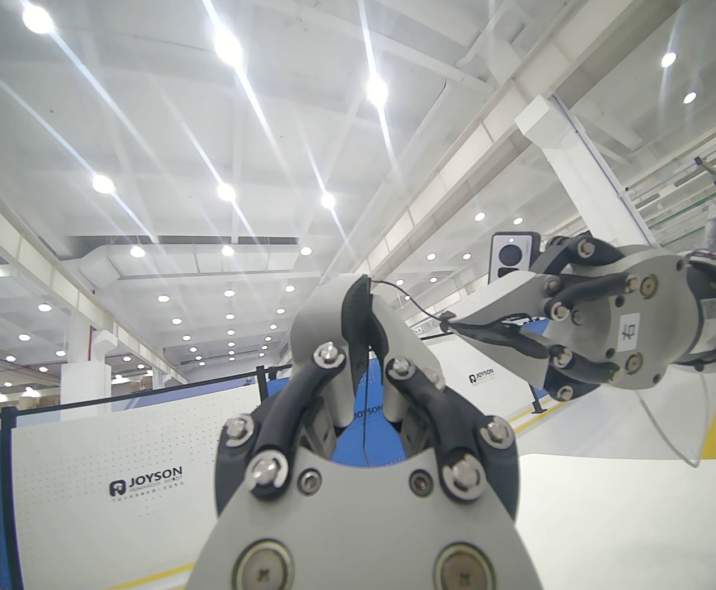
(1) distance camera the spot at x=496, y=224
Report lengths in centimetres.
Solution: roughly 545.9 cm
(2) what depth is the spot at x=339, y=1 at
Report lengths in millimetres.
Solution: roughly 2249 mm
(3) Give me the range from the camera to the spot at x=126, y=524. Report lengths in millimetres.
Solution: roughly 1216 mm
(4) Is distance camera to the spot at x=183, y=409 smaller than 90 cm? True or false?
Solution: false
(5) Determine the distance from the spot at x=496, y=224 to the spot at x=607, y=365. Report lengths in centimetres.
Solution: roughly 611.3 cm
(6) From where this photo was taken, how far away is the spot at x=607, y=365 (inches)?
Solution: roughly 5.6 in
